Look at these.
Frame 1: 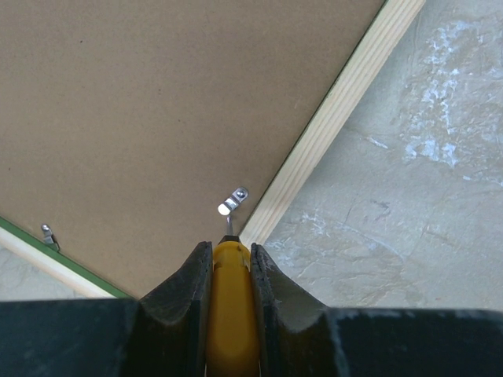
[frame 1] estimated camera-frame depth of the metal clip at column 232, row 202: 21.3 cm
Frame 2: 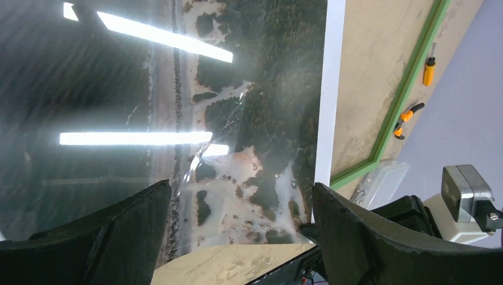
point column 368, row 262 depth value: 7.8 cm
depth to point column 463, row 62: 69.6 cm
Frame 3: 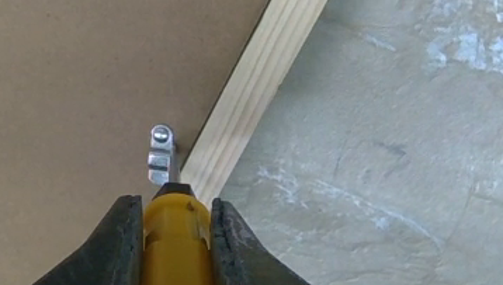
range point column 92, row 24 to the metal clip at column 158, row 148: 4.9 cm
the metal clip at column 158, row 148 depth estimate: 21.6 cm
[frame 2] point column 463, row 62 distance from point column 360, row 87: 52.6 cm
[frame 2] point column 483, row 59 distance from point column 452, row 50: 11.9 cm
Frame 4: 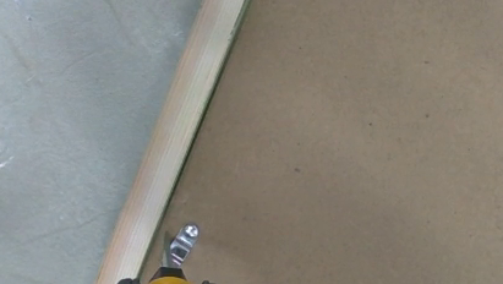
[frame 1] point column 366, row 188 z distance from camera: 20.8 cm
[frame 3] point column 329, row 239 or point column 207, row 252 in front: Point column 207, row 252
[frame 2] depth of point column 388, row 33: 38.1 cm
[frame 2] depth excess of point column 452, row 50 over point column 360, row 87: 23.1 cm
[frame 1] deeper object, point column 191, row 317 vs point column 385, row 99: Point column 385, row 99
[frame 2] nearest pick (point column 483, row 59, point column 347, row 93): Point column 347, row 93
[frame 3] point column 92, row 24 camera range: 20.4 cm
